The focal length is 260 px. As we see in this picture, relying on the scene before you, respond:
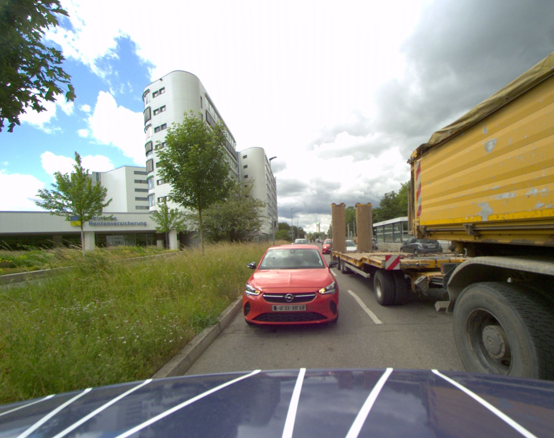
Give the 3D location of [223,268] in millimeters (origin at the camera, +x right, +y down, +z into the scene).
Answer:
(-1570, 1506, 7882)

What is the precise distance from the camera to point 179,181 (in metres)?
10.9

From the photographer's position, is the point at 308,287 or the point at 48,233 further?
the point at 48,233

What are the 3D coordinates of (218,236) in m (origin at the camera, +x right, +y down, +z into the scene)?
(-4.72, 1.52, 22.09)

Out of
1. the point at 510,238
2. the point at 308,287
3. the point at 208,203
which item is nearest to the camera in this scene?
the point at 510,238

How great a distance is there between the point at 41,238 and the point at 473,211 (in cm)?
5626

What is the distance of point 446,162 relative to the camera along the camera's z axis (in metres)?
2.61

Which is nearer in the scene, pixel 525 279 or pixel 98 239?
pixel 525 279

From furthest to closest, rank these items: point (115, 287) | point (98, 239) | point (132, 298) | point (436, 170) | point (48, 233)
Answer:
1. point (98, 239)
2. point (48, 233)
3. point (115, 287)
4. point (132, 298)
5. point (436, 170)

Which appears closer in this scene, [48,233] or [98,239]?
[48,233]

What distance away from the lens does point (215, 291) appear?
6400mm

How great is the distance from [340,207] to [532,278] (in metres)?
12.3

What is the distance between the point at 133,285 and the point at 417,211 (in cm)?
571

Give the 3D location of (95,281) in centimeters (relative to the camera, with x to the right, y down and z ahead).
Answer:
(-432, 152, 658)

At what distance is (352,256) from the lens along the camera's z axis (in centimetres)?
1030

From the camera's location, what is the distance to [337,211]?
14123 millimetres

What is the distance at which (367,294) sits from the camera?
712cm

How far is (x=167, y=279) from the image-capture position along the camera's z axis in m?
6.80

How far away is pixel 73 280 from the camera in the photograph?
6.64 metres

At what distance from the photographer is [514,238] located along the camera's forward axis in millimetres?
1773

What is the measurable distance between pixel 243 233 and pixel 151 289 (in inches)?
540

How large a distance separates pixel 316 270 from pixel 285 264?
1.29 m

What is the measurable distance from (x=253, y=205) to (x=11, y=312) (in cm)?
1649
